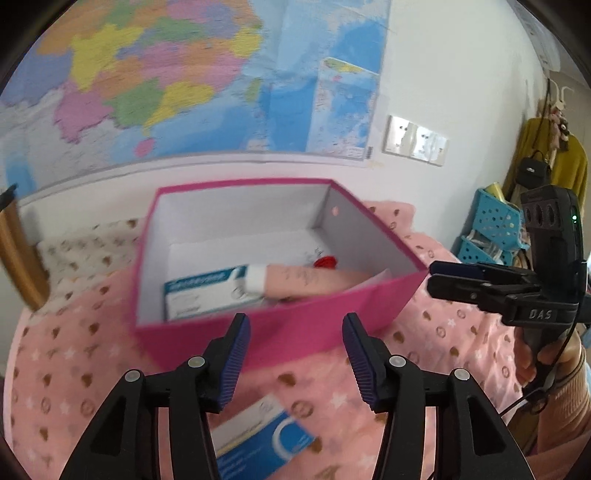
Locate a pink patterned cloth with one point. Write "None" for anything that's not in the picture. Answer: (443, 332)
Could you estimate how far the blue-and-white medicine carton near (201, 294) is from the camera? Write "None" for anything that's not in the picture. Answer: 26 cm
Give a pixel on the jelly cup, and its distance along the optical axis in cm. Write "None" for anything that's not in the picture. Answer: None
